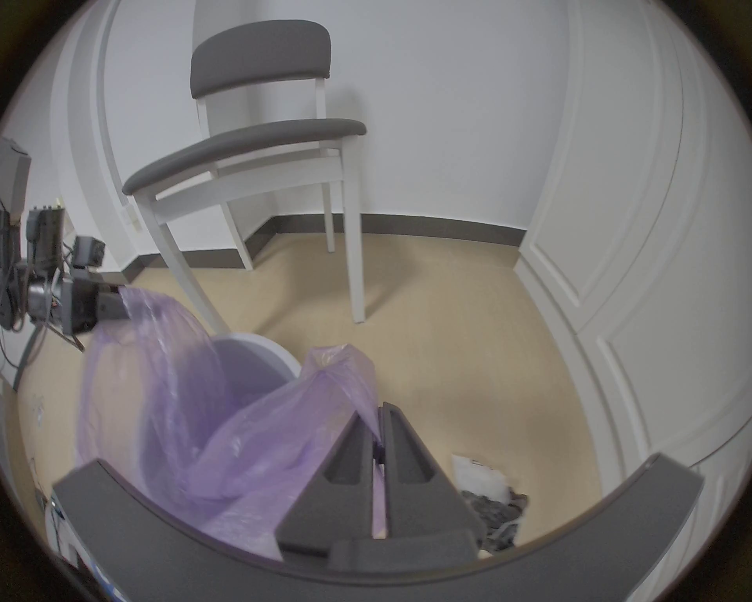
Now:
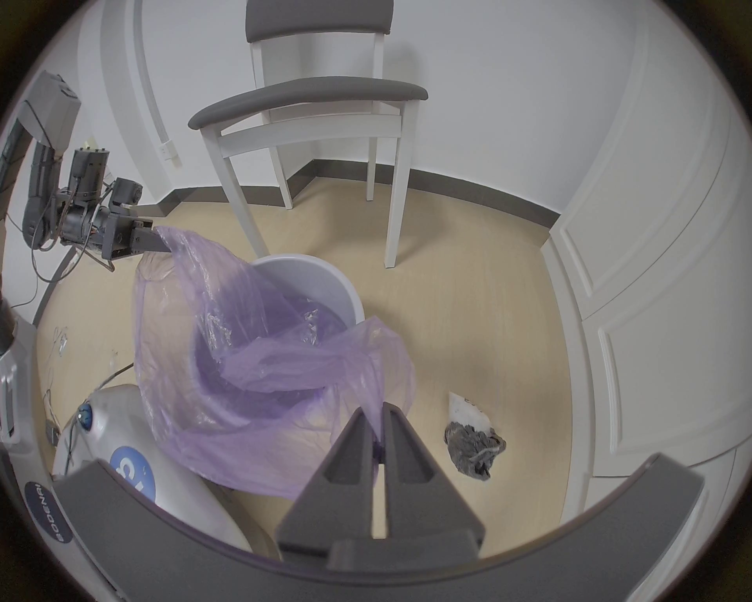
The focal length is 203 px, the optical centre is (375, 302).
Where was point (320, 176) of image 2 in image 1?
[280, 232]
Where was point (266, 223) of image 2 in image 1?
[224, 291]
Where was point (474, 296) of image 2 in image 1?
[457, 336]
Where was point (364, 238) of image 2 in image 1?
[329, 293]
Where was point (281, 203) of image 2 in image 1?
[241, 266]
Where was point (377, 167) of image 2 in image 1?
[334, 217]
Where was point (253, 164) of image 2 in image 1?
[203, 227]
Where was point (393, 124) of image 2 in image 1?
[333, 166]
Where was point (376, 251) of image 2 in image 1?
[344, 306]
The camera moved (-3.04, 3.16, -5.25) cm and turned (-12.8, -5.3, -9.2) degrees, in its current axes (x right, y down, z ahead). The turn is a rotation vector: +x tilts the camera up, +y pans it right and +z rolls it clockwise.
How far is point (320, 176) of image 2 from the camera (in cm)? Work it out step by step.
Match in image 1: (280, 232)
Lens distortion: too large to triangulate
Estimated depth ≈ 86.9 cm
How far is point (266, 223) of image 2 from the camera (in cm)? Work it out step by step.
Match in image 1: (224, 291)
Lens distortion: too large to triangulate
Estimated depth ≈ 68.5 cm
